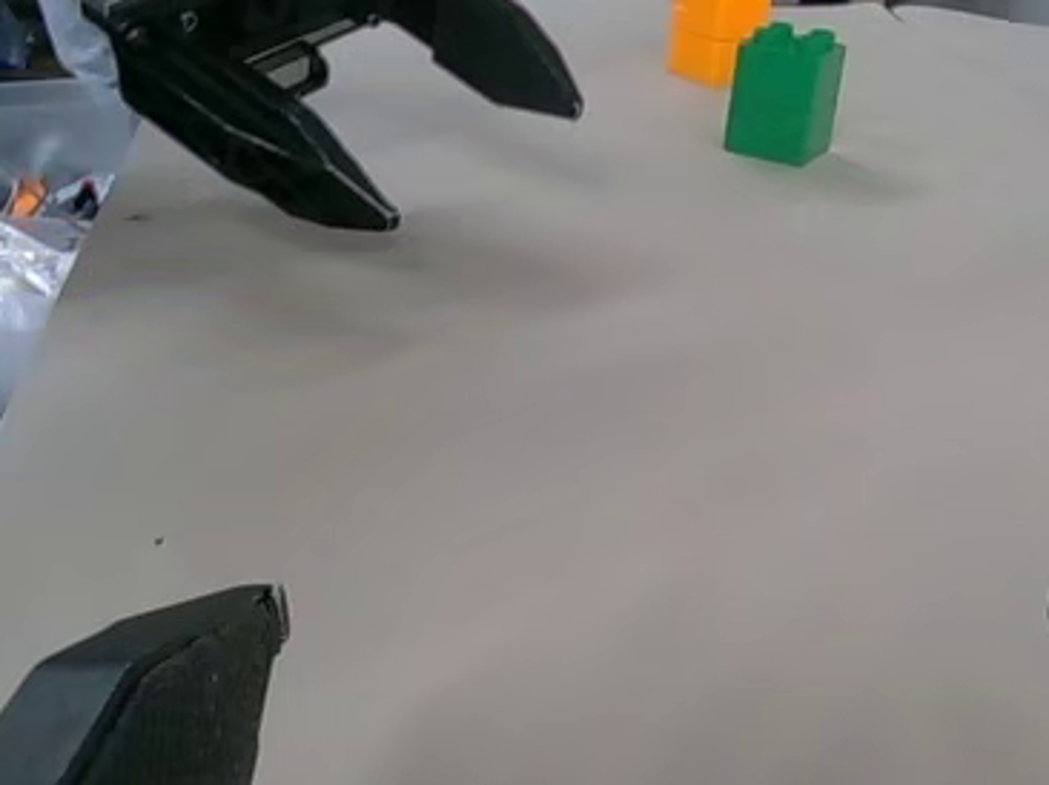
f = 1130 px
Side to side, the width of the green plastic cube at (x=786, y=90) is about four centimetres.
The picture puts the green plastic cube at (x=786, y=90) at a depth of thirty-nine centimetres.
